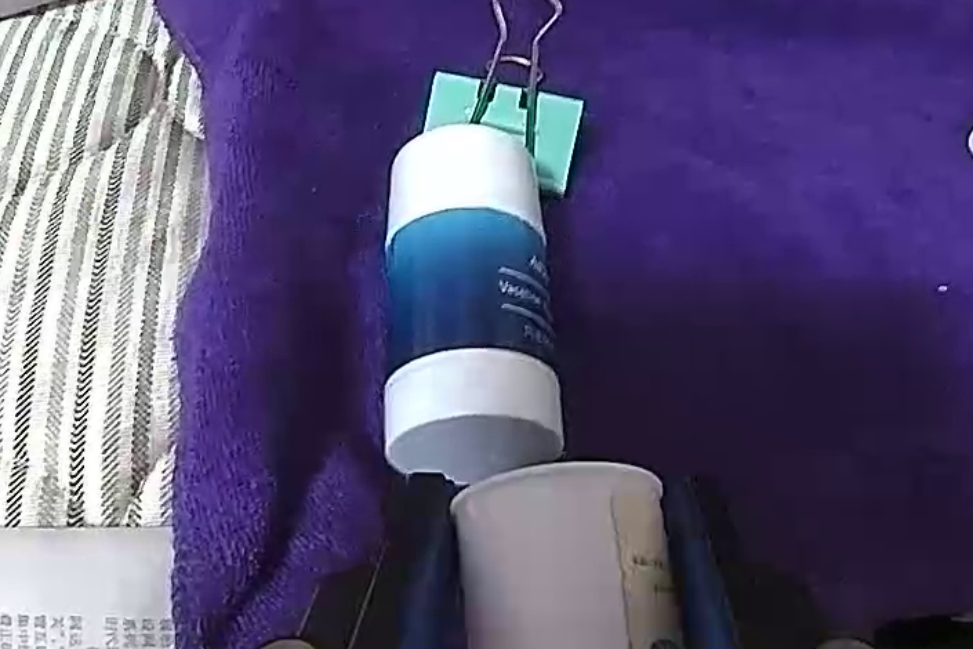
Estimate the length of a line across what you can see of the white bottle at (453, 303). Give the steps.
Actual size ≈ 3.3 cm
Edge pixels: (386, 306), (549, 301)
Size in pixels = √((549 − 386)² + (306 − 301)²) = 163 px
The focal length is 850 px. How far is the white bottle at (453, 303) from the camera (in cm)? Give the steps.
Distance = focal length × actual size / size in pixels = 850 × 3.3 / 163 = 17.2 cm
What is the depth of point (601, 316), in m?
0.21
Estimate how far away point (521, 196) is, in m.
0.19
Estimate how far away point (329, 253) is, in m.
0.20
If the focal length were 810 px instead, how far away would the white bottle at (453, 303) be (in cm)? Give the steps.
Distance = focal length × actual size / size in pixels = 810 × 3.3 / 163 = 16.4 cm
